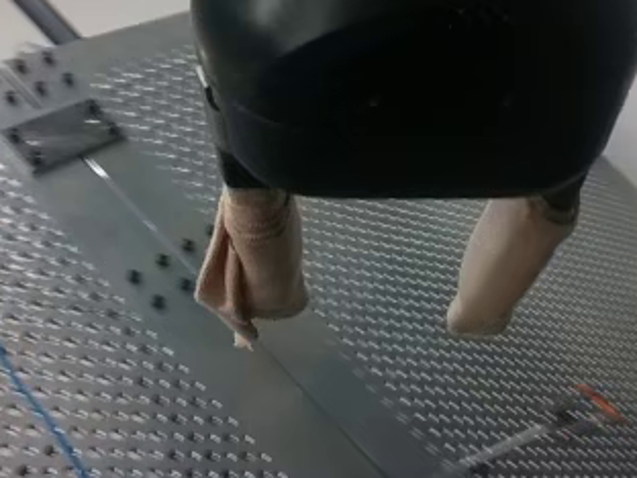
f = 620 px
Prompt: The spot at pixel (x=368, y=325) further away than the spot at pixel (x=233, y=360)? Reply YES or NO.
Response: YES.

Prompt: What depth would a depth sensor at the camera report for the spot at pixel (x=158, y=80)? Tell me briefly.
Response: The spot at pixel (x=158, y=80) sits about 68.1 cm away.

Prompt: Is the spot at pixel (x=76, y=197) nearer the camera than the spot at pixel (x=515, y=372), or is it the reverse? Tell me briefly.
Response: The spot at pixel (x=76, y=197).

Prompt: Camera distance of the spot at pixel (x=507, y=393)? Tell me briefly.
Response: I'd say 64.2 cm.

Prompt: camera to the spot at pixel (x=491, y=409) distance pls
Tell me briefly.
Response: Its depth is about 62.1 cm.

Prompt: Tell me the distance between the spot at pixel (x=76, y=197) and the spot at pixel (x=368, y=325). Tell me briefly.
Response: Approximately 29.5 cm.

